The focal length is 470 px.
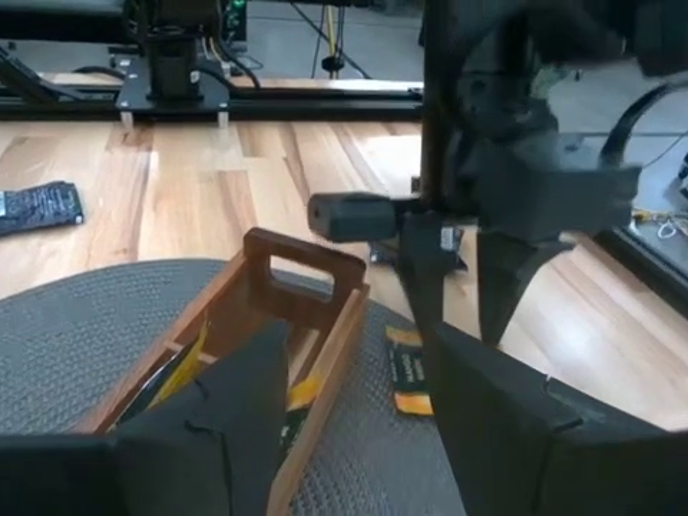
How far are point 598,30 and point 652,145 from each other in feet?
11.62

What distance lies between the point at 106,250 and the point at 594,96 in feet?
14.93

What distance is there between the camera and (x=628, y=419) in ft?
0.22

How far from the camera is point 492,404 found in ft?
0.25

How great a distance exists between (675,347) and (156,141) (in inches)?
19.41

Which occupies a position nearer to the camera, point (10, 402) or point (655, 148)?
point (10, 402)

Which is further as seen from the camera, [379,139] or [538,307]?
[379,139]

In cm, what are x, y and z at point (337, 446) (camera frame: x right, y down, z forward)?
(-0.3, 9.3, 22.8)

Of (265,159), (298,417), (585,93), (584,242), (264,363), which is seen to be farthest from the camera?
(585,93)

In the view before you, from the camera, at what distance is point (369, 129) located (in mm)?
587

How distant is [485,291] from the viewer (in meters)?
0.30

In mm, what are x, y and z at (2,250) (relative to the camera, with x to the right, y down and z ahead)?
(-244, -6, 316)

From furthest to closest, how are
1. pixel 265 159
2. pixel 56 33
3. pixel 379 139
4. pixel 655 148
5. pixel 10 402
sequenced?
pixel 655 148 > pixel 56 33 > pixel 379 139 > pixel 265 159 > pixel 10 402

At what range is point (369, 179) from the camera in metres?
0.47

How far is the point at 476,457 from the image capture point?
0.272 ft

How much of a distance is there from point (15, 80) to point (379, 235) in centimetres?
46.6

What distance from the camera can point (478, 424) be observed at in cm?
8.2

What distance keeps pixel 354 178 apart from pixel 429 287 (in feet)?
0.76

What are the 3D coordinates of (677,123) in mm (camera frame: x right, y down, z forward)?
(2418, -974, 3497)

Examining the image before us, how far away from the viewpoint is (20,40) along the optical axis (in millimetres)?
714

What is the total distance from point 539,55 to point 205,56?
0.47 metres

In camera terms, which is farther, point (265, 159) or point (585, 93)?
point (585, 93)

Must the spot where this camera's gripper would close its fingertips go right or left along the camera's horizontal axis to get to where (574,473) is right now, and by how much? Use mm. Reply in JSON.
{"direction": "right", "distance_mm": 24}

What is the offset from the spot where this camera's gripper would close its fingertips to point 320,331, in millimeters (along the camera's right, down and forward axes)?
(-19, 25, 165)

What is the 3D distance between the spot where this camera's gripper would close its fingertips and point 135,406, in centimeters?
12.1

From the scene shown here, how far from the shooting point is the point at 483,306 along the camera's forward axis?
298 millimetres

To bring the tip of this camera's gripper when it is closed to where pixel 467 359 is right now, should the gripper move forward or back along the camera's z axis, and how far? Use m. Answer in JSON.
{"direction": "back", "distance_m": 0.024}
